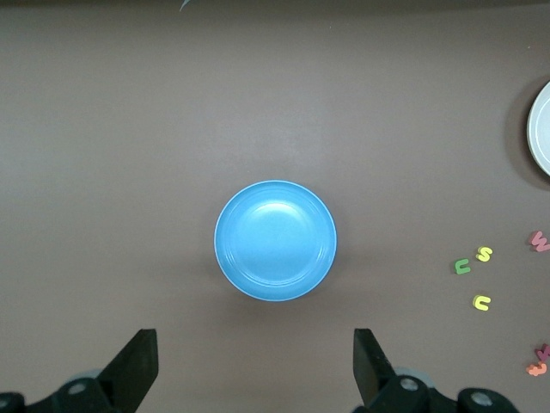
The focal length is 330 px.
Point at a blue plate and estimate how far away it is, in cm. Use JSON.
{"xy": [276, 230], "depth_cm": 55.6}
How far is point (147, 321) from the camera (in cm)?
57.1
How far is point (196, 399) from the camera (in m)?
0.58
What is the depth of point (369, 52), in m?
0.54
